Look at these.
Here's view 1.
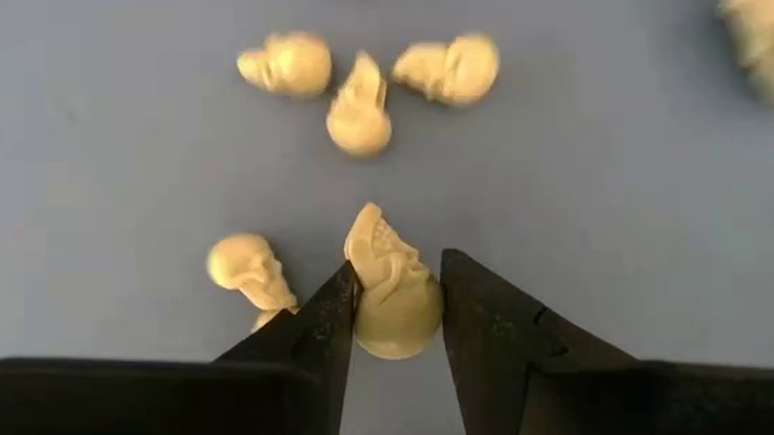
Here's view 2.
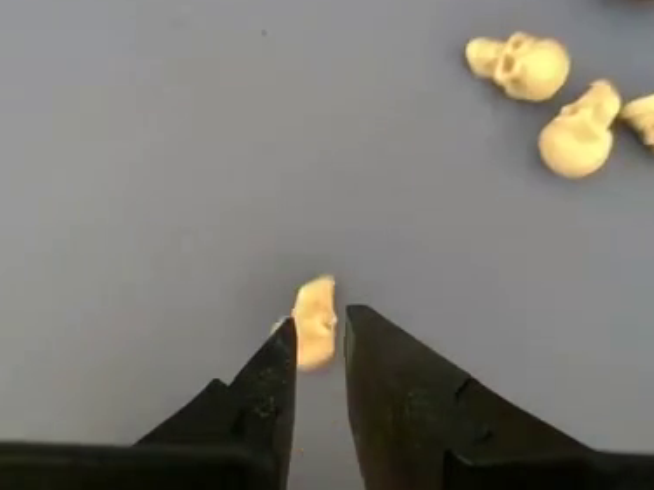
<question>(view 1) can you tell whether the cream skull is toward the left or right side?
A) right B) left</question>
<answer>B</answer>
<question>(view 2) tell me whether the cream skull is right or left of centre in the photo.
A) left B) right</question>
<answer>B</answer>
